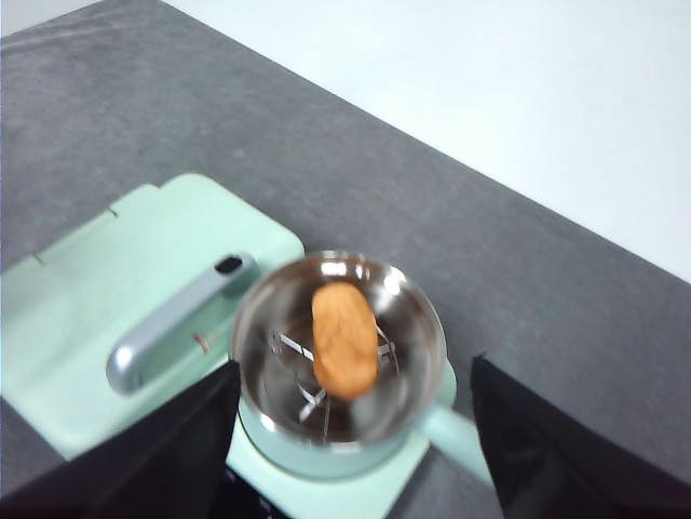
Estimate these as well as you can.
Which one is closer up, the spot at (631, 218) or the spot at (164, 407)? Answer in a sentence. Looking at the spot at (631, 218) and the spot at (164, 407), what sits nearer the lens is the spot at (164, 407).
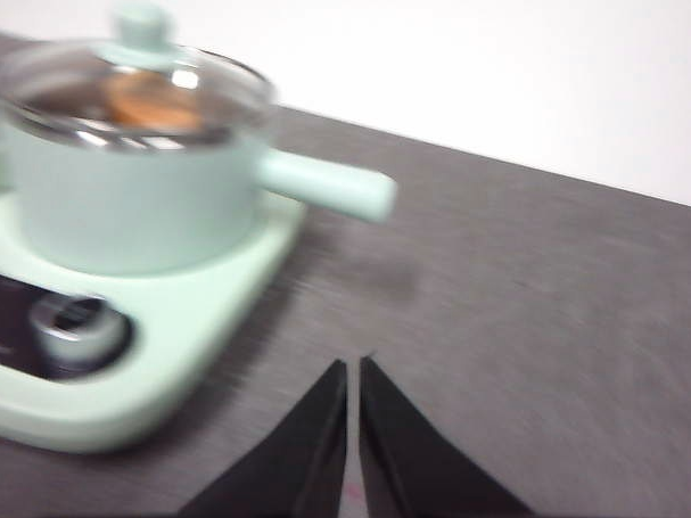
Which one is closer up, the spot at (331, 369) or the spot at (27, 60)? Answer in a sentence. Looking at the spot at (331, 369) and the spot at (27, 60), what sits nearer the lens is the spot at (331, 369).
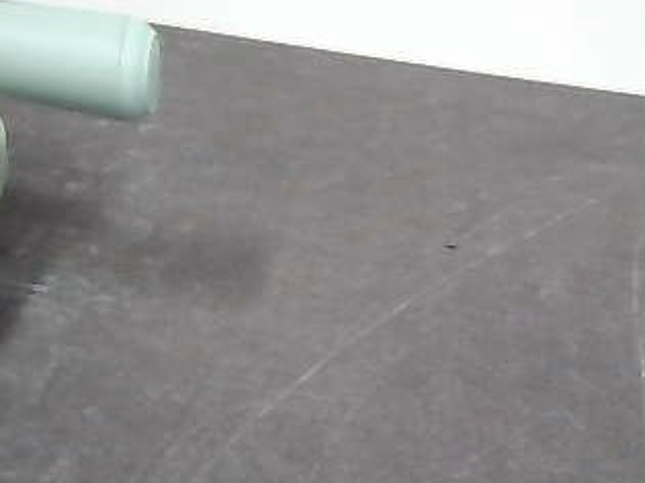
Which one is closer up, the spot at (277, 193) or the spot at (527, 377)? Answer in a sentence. Looking at the spot at (277, 193) and the spot at (527, 377), what sits nearer the lens is the spot at (527, 377).
